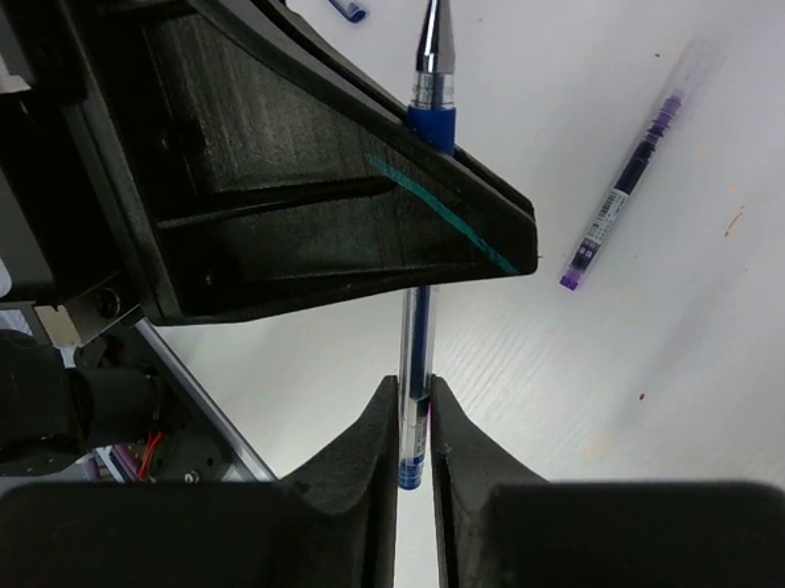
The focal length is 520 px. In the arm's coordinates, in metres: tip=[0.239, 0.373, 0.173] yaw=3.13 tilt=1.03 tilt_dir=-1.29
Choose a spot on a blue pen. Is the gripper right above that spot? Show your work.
Blue pen: at (432, 106)
Where the gripper would land: (413, 390)
Offset right in the picture ~ 0.025 m
Offset up in the picture ~ 0.060 m
Picture right, in the arm's axes = (cos(yaw), sin(yaw)) = (cos(3.13), sin(3.13)) = (-1.000, 0.012)
Picture up, in the arm's axes = (-sin(yaw), cos(yaw)) = (-0.012, -1.000)
Move = offset right * picture right + offset up * picture up = 0.025 * (-1.000, 0.012) + 0.060 * (-0.012, -1.000) = (-0.026, -0.060) m
Goal = tip + move = (0.239, 0.373) + (-0.026, -0.060) = (0.213, 0.313) m
Length of the move = sqrt((-0.026)**2 + (-0.060)**2) = 0.065 m
Lined up (within 0.02 m)? 0.065 >= 0.02, so no
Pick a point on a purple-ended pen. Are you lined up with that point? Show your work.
Purple-ended pen: at (697, 62)
Where the gripper would land: (413, 390)
Offset right in the picture ~ 0.089 m
Offset up in the picture ~ 0.164 m
Picture right, in the arm's axes = (cos(yaw), sin(yaw)) = (cos(3.13), sin(3.13)) = (-1.000, 0.012)
Picture up, in the arm's axes = (-sin(yaw), cos(yaw)) = (-0.012, -1.000)
Move = offset right * picture right + offset up * picture up = 0.089 * (-1.000, 0.012) + 0.164 * (-0.012, -1.000) = (-0.091, -0.163) m
Goal = tip + move = (0.239, 0.373) + (-0.091, -0.163) = (0.148, 0.210) m
Length of the move = sqrt((-0.091)**2 + (-0.163)**2) = 0.187 m
Lined up (within 0.02 m)? 0.187 >= 0.02, so no
